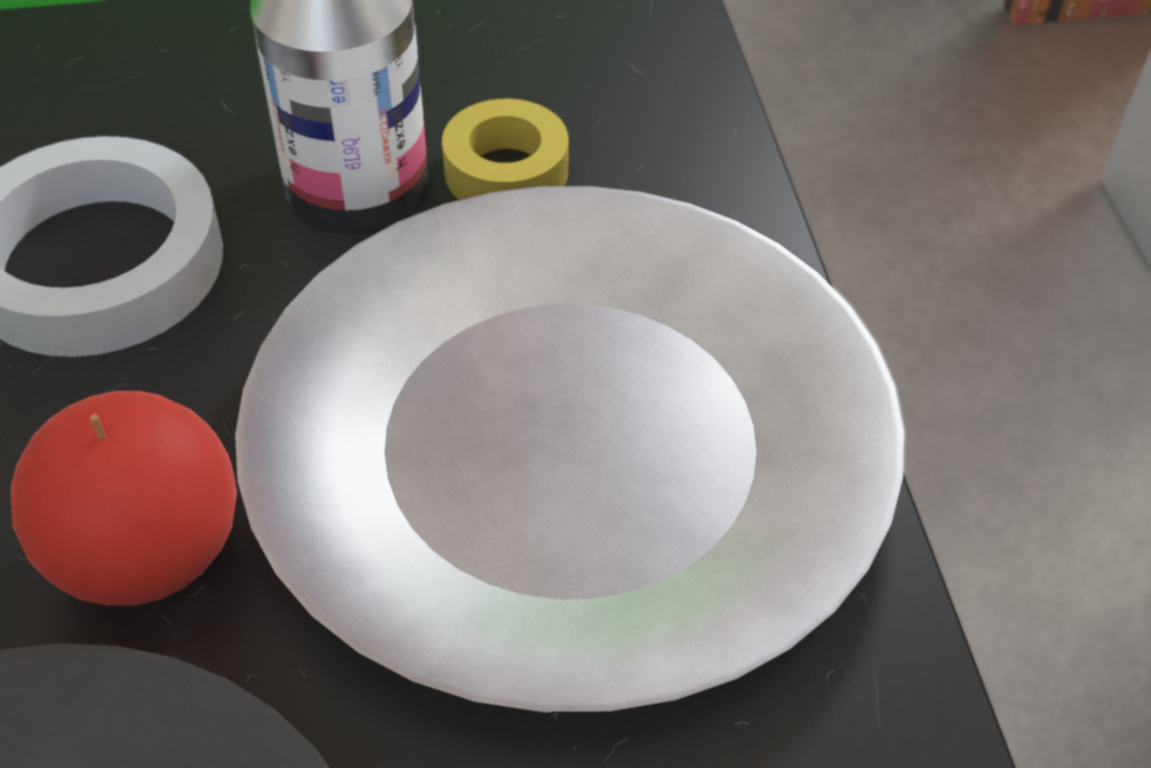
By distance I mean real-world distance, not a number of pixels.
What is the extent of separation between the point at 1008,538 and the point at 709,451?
3.903ft

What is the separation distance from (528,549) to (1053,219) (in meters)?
1.64

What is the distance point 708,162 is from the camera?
2.135ft

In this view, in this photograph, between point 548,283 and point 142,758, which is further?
point 548,283

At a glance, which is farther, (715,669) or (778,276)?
(778,276)

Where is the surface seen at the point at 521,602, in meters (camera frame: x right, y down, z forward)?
(-0.019, 0.076, 0.495)

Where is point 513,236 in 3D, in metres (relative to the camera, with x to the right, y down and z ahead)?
(-0.026, -0.061, 0.597)

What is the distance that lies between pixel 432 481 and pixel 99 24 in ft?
1.10

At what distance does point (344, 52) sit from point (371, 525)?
181 mm

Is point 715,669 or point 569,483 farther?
point 569,483

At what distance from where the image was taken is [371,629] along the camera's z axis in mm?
472

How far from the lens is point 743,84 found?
27.06 inches

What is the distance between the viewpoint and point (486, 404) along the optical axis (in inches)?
21.78

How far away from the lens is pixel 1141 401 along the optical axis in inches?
69.51

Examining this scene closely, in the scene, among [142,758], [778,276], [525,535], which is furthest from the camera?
[778,276]

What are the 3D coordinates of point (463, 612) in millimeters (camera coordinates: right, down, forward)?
(-38, 78, 487)

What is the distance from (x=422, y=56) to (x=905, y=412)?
46.15 inches

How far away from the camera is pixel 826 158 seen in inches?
80.64

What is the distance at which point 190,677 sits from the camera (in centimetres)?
45.7

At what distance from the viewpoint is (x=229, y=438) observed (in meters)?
0.55

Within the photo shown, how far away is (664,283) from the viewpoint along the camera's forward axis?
588mm

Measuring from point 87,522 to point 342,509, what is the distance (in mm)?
93

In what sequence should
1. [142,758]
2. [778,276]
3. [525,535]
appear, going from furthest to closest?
[778,276], [525,535], [142,758]
